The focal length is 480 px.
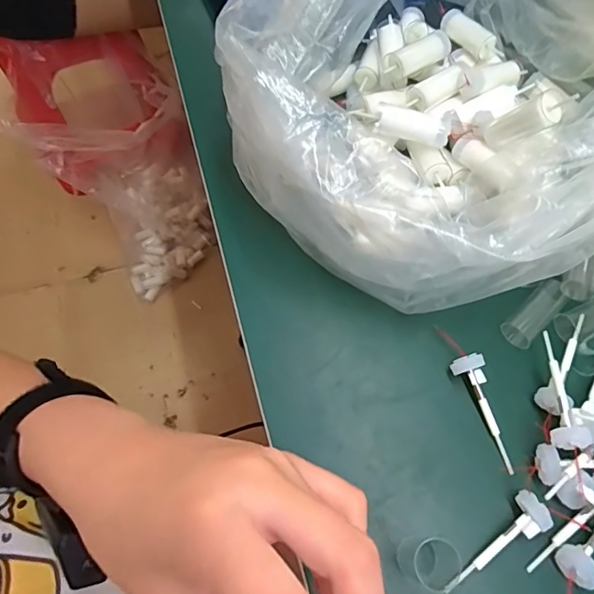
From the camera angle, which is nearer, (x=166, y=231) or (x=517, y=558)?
(x=517, y=558)

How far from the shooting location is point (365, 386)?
0.984 feet

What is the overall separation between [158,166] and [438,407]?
3.600ft

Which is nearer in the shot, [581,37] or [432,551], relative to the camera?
[432,551]

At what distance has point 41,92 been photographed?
0.97m

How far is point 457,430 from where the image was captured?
28.8cm

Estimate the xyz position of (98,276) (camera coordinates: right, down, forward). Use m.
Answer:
(-0.460, -0.057, 1.191)

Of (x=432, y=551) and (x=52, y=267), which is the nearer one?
(x=432, y=551)

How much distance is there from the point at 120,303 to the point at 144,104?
1.554 ft

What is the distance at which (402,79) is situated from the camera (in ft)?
1.12

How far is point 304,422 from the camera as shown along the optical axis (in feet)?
0.97

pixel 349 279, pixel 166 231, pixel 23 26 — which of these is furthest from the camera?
pixel 166 231

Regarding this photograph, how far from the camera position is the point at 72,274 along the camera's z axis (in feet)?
3.92

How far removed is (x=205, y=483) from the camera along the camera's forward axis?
0.17 m

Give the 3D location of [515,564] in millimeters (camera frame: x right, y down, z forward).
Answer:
(118, 141, 260)

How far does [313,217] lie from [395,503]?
17.1cm

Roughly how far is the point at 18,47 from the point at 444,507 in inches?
42.29

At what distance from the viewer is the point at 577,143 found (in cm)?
24.4

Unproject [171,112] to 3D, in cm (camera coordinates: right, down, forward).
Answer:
(-25.4, -38.9, 99.6)

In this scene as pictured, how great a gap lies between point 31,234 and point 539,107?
48.79 inches

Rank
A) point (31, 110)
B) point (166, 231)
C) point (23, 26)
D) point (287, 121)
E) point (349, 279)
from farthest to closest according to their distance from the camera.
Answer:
point (166, 231) → point (31, 110) → point (23, 26) → point (349, 279) → point (287, 121)

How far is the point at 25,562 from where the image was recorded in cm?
37.6

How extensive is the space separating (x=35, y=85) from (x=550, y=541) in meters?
1.08
